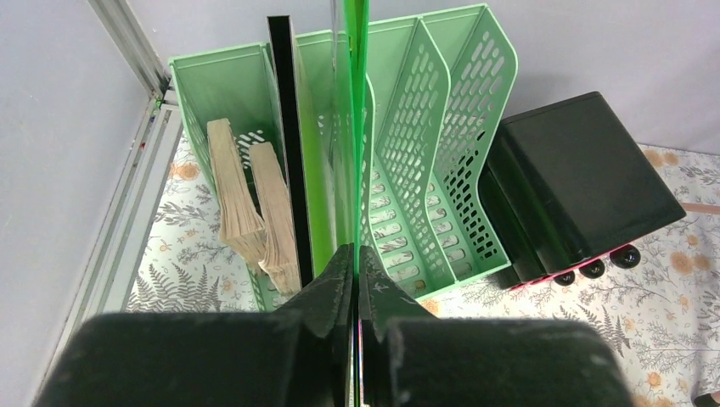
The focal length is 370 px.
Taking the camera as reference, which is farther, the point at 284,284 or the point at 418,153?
the point at 418,153

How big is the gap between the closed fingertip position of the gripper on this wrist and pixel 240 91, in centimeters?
29.8

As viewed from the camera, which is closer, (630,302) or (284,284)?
(284,284)

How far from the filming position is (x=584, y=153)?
44.3cm

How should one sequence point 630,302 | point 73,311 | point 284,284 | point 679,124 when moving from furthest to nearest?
point 679,124 → point 630,302 → point 73,311 → point 284,284

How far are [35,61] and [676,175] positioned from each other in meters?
1.007

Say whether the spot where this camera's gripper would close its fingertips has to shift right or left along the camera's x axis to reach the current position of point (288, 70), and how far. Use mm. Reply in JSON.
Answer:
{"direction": "left", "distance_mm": 54}

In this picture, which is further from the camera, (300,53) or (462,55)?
(462,55)

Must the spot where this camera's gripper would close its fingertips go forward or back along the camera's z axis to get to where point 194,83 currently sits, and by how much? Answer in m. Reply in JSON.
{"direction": "forward", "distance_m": 0.198}

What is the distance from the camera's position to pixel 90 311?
1.640 feet

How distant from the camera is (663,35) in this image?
1.569 feet

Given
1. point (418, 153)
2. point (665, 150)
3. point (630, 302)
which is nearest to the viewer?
point (418, 153)

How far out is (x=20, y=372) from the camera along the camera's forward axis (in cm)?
44.3

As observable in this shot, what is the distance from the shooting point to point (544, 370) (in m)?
0.031

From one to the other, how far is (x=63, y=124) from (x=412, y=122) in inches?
17.38

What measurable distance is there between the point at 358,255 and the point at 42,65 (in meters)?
0.502

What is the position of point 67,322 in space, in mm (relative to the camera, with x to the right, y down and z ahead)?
(-410, 161, 502)

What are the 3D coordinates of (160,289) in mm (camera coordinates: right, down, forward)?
(-277, 114, 500)

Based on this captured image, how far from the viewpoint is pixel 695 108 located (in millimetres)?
597

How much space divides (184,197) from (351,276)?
51.9 cm

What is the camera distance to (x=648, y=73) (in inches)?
21.17

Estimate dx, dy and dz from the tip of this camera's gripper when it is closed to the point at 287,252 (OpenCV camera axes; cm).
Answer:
(-6.7, 2.3, 18.8)

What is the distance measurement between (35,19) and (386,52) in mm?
389

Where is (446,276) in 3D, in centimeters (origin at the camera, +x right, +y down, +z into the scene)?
(11.3, 9.4, 49.1)

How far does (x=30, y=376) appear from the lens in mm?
460

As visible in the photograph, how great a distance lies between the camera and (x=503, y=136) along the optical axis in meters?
0.446

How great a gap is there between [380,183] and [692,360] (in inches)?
21.75
